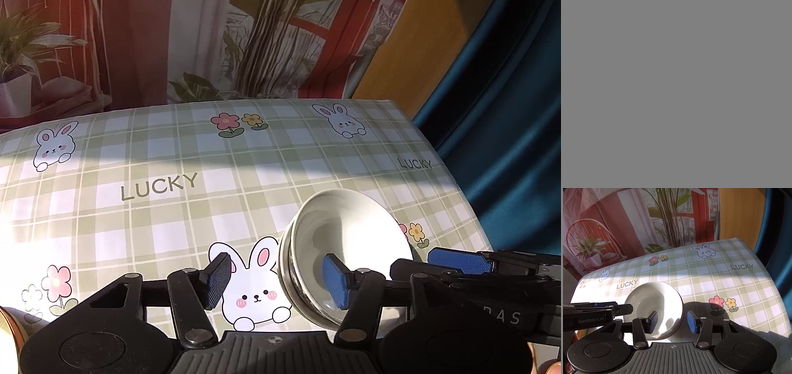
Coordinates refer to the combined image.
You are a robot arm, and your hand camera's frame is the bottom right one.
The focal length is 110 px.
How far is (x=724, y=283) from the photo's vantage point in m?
0.293

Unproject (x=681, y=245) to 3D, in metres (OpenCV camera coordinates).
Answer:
(0.041, -0.231, 0.555)

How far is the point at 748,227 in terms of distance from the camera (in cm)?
41.7

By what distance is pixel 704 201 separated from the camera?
1.023ft

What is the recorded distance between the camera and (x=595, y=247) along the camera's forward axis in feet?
1.478

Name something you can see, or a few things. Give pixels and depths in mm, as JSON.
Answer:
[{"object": "checked tablecloth", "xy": [727, 279], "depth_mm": 298}]

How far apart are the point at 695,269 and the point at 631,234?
0.364 m

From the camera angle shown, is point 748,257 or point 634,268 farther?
point 634,268

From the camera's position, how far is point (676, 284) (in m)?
0.326

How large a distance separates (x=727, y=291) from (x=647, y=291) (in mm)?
218

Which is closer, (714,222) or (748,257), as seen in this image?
(748,257)

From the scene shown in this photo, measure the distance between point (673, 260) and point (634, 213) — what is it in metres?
0.282

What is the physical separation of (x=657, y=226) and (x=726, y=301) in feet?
1.413

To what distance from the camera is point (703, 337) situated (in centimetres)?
6.5

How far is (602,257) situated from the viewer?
0.522 m

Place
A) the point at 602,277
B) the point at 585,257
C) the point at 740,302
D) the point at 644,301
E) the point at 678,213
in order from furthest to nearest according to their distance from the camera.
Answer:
the point at 585,257 > the point at 602,277 > the point at 678,213 > the point at 740,302 > the point at 644,301

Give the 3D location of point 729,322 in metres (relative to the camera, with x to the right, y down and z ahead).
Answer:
(0.047, 0.030, 0.080)

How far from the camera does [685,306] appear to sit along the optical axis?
11.14 inches
